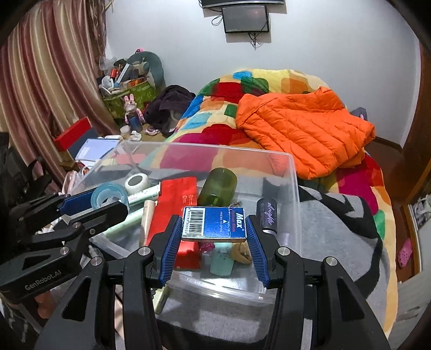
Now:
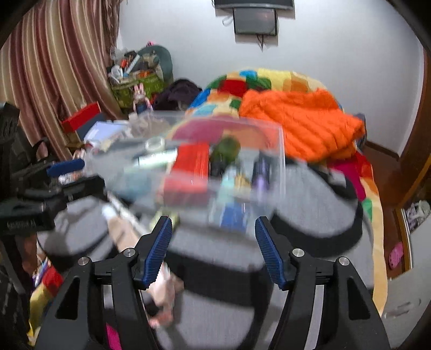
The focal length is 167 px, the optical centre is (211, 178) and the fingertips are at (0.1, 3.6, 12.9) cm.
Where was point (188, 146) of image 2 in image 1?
[173, 182]
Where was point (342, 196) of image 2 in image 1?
[361, 233]
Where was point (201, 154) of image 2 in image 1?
[189, 193]
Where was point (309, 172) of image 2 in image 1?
[325, 208]
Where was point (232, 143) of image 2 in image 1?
[226, 177]
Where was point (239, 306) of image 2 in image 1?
out of view
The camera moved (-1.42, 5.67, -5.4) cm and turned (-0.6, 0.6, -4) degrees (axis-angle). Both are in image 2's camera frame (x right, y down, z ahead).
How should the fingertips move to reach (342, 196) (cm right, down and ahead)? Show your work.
Same point in image 1: (361, 233)
Lens distortion: too large to triangulate
Estimated depth: about 20.2 cm
Right of the camera: about 20.7 cm
Down from the camera: about 2.9 cm
From the fingertips = (right, down, depth) - fingertips = (20.7, 2.9, 20.2) - (0.1, 3.6, 12.9) = (20.6, -0.7, 7.3) cm
Is that point where the fingertips would close? no
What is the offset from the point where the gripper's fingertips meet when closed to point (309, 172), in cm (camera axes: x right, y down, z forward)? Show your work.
Same point in image 1: (325, 208)
Lens distortion: too large to triangulate
Estimated depth: about 23.6 cm
Right of the camera: about 15.9 cm
Down from the camera: about -0.9 cm
From the fingertips = (right, down, depth) - fingertips = (15.9, -0.9, 23.6) - (0.1, 3.6, 12.9) = (15.8, -4.5, 10.7) cm
Is that point where the fingertips would close? no
